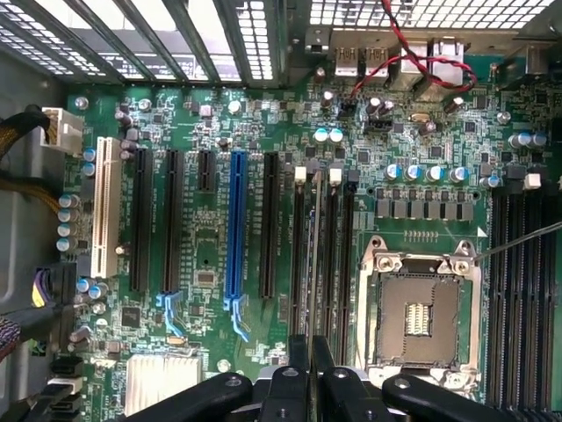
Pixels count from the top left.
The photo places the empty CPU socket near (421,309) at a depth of 0.217m.
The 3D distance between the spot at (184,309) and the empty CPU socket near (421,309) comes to 0.151m.
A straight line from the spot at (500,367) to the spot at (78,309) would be 0.271m long.
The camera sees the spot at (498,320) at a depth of 0.214m.
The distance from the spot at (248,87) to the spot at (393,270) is 0.149m.
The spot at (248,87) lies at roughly 0.224m from the camera.
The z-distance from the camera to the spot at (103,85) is 0.225m.
